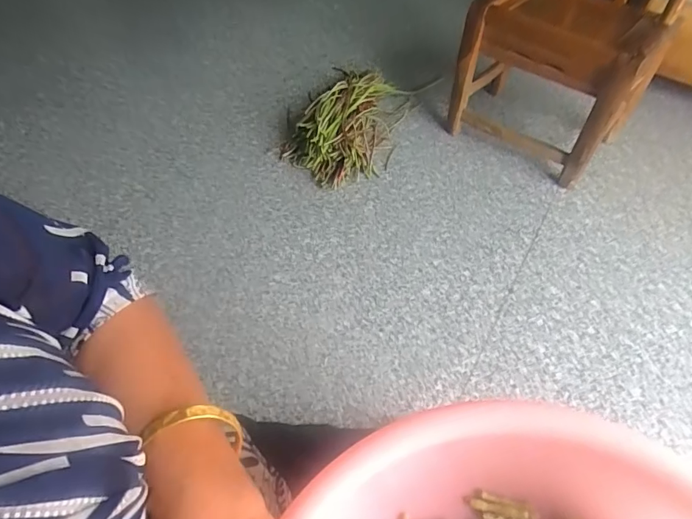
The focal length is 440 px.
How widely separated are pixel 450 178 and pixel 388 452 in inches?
34.91

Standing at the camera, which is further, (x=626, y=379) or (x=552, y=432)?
(x=626, y=379)

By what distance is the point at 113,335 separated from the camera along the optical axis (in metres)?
0.266

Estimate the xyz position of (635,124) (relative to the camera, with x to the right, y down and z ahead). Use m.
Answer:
(0.787, -0.367, 1.187)

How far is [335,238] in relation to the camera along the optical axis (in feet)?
3.046

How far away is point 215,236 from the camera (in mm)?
930

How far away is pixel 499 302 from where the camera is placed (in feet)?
2.793

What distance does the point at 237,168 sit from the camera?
104.7 centimetres

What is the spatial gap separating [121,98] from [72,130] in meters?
0.164

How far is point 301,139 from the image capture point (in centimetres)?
104.2

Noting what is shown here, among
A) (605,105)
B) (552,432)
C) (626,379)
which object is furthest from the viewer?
(605,105)

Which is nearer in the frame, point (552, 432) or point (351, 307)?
point (552, 432)

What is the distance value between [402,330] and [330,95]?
580mm

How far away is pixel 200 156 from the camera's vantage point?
1061 mm

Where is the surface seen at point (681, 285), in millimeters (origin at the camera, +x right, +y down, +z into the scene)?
(680, 54, 883)

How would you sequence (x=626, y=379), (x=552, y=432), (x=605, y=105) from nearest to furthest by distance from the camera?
1. (x=552, y=432)
2. (x=626, y=379)
3. (x=605, y=105)

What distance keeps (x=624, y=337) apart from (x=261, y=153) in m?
0.870

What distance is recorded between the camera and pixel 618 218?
0.990 m

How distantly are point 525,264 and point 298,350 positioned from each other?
49.7 centimetres

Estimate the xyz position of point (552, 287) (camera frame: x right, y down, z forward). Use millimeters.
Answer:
(413, 55, 873)

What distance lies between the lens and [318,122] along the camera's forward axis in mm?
1003

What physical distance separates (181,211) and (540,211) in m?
0.807
